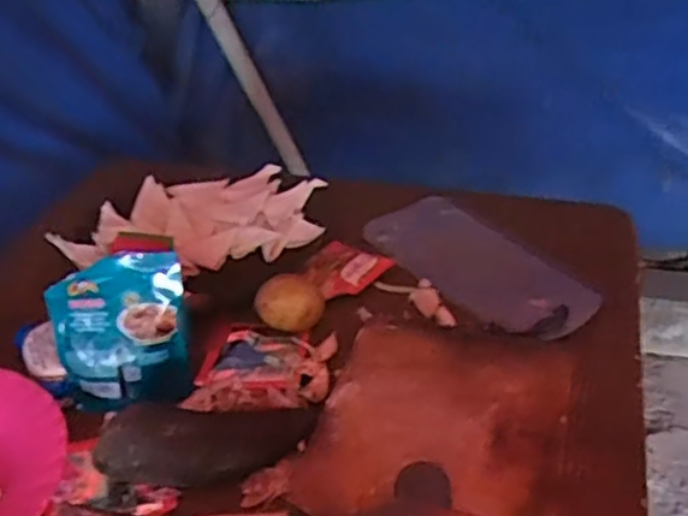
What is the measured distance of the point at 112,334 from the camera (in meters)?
0.546

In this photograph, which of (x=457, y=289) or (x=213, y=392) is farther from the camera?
(x=457, y=289)

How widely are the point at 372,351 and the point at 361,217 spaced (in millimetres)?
233

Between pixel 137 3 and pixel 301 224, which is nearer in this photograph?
pixel 301 224

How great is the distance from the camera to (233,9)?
141.2 cm

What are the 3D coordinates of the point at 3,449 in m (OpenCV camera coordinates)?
(-0.231, 0.130, 0.532)

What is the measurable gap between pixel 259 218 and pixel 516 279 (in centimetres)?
25.3

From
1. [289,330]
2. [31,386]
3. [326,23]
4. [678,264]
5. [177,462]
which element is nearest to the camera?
[177,462]

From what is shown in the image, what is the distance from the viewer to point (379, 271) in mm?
692

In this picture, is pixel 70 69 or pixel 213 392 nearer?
pixel 213 392

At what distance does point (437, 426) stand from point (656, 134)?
3.762 feet

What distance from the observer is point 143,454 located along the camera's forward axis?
484mm

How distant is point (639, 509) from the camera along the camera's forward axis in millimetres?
479

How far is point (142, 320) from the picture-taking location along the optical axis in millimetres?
542

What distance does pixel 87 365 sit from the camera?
55.5cm

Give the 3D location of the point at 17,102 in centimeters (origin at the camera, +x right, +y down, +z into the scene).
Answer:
(-45.9, -21.9, 110.4)

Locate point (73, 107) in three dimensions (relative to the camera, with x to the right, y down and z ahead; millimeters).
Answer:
(-412, -230, 1195)

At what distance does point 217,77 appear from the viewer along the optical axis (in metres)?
1.439

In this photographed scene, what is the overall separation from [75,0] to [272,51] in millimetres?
488

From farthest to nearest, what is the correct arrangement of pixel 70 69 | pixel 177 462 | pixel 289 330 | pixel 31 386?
pixel 70 69 → pixel 289 330 → pixel 31 386 → pixel 177 462

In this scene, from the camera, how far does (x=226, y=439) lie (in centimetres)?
50.5

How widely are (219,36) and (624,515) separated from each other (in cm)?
115.9

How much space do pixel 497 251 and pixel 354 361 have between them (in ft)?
0.677
